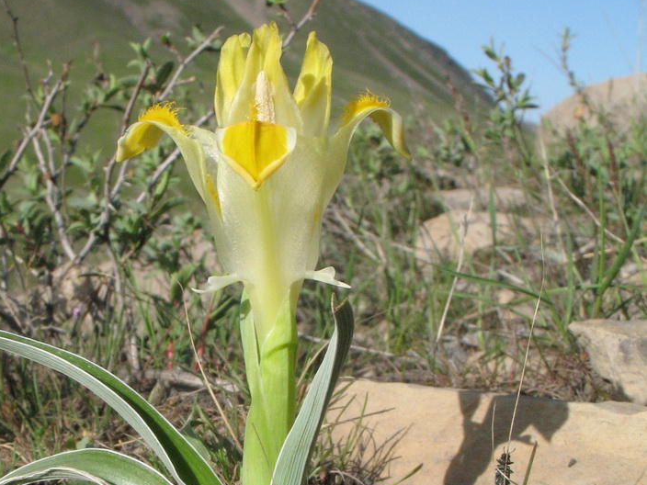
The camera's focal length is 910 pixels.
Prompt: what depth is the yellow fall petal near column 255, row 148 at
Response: 19.4 centimeters.

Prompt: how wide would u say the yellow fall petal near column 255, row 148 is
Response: 1.5 centimeters.

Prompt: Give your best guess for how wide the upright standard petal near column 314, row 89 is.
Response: 0.9 centimeters.

